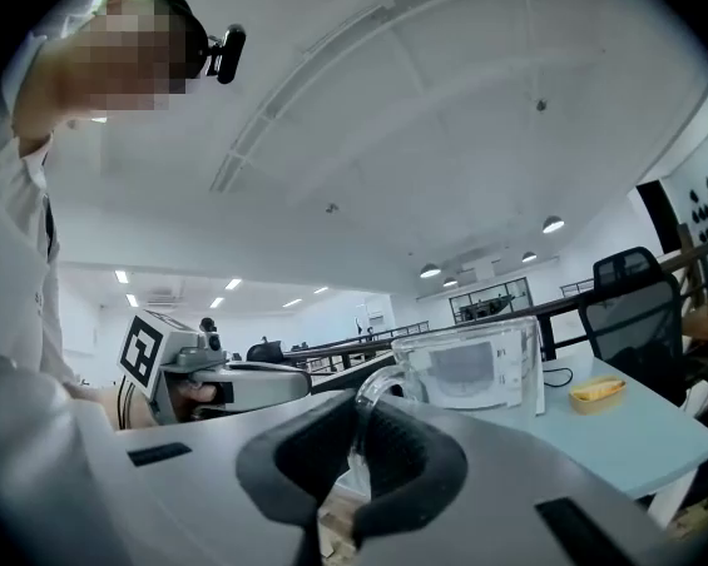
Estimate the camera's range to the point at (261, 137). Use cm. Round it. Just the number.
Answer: 170
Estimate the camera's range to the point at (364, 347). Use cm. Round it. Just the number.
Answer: 128
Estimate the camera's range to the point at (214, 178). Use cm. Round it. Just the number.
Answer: 195
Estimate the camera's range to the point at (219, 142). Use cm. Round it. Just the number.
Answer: 156
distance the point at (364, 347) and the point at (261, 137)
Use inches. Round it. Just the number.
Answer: 93
